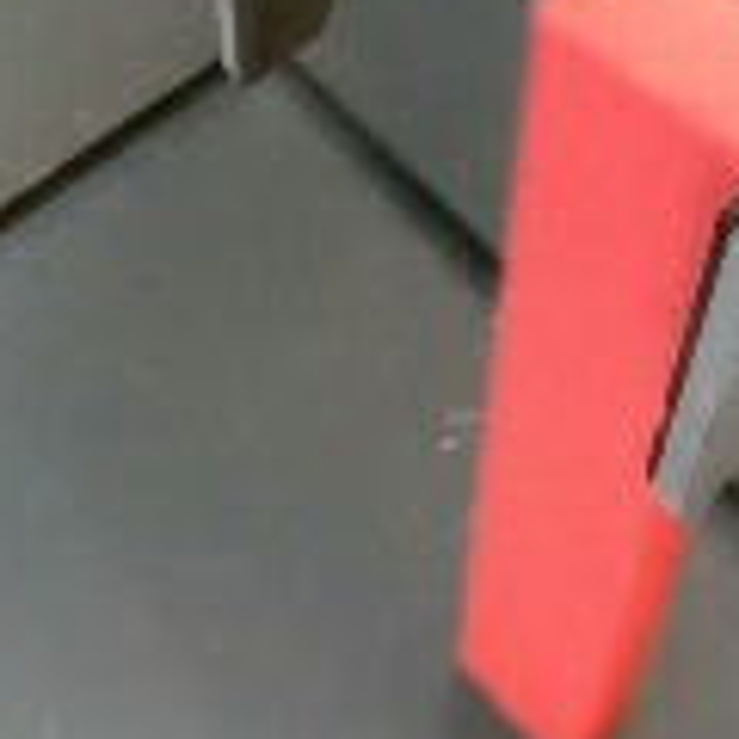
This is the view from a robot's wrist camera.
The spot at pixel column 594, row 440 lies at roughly 17 centimeters from the camera.
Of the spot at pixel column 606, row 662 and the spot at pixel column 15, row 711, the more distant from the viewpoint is the spot at pixel column 15, row 711.
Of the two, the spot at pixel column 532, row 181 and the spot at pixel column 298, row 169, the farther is the spot at pixel column 298, row 169.
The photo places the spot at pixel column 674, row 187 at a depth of 14 centimeters.
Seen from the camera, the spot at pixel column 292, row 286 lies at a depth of 32 centimeters.
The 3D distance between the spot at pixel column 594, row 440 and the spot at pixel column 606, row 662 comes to 5 centimeters.
